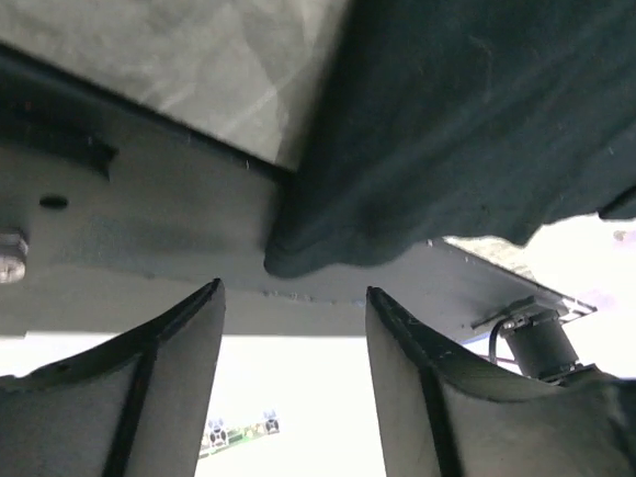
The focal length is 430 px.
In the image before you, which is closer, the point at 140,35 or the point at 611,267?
the point at 140,35

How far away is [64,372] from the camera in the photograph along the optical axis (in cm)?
7.0

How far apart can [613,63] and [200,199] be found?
130 mm

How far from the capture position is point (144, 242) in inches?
5.52

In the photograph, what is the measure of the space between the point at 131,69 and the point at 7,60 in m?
0.022

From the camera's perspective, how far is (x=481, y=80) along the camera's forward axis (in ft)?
0.376

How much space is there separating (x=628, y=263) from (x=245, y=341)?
1.232 ft

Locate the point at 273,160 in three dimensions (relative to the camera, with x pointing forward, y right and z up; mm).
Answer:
(129, -13, 23)

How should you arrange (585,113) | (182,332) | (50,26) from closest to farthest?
1. (50,26)
2. (182,332)
3. (585,113)

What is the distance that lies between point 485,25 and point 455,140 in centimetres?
4.3

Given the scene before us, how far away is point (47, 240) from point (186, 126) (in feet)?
0.174

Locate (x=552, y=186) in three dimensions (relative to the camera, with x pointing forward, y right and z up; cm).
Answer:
(18.8, 10.3, 2.3)

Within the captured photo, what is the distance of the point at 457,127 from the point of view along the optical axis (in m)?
0.130

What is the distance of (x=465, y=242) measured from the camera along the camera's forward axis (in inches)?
9.33

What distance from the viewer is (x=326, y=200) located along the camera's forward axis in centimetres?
13.7

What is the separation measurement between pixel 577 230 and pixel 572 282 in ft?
0.565

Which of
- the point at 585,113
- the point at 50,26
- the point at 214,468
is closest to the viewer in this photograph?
the point at 50,26

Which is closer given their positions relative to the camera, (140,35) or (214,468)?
(140,35)

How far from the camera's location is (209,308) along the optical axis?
0.124 meters

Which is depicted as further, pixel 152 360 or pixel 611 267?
pixel 611 267

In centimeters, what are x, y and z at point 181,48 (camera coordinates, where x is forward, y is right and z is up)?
(8.9, -2.8, 4.0)

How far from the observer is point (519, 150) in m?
0.156

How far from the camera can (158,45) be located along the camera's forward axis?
86mm
